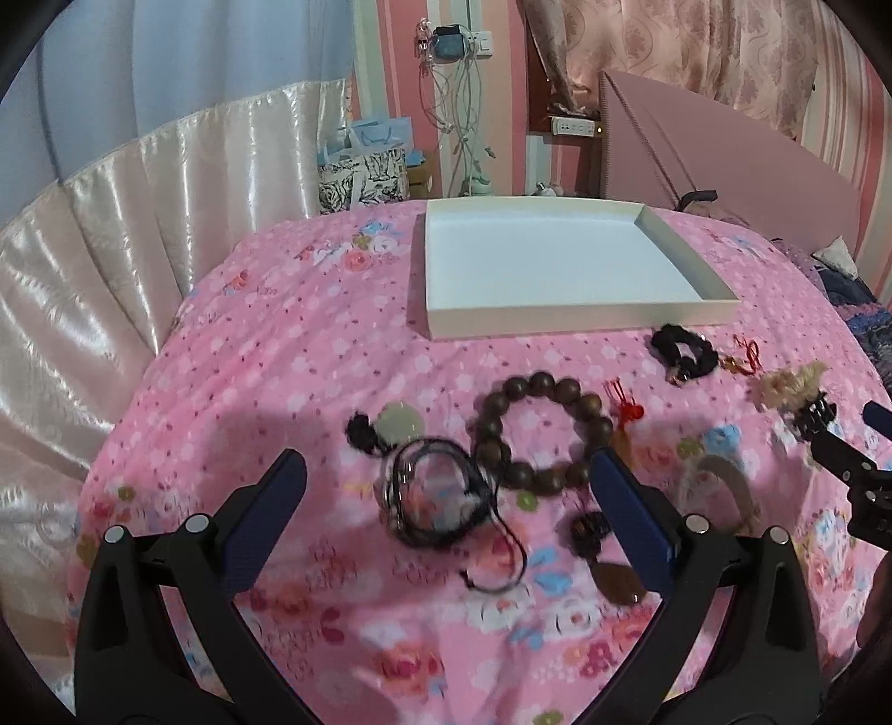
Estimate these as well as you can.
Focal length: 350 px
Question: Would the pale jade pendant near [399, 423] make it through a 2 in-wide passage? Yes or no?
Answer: yes

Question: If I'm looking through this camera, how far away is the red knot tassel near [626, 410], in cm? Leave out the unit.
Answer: 22.0

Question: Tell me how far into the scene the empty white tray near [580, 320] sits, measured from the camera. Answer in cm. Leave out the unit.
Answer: 27.6

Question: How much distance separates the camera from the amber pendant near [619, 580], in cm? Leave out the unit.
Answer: 14.4

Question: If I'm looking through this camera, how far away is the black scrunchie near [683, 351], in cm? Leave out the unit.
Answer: 26.4

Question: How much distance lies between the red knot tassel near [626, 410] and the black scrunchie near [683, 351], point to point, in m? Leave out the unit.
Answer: 0.109

